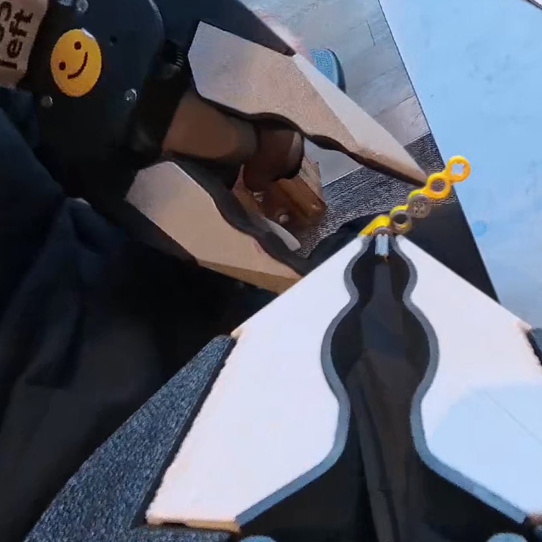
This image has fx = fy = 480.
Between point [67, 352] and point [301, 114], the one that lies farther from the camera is point [67, 352].
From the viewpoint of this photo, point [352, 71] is 59.7 inches away.
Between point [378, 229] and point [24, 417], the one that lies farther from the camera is point [24, 417].
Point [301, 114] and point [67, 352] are 5.2 inches apart.
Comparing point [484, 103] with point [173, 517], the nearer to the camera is point [173, 517].
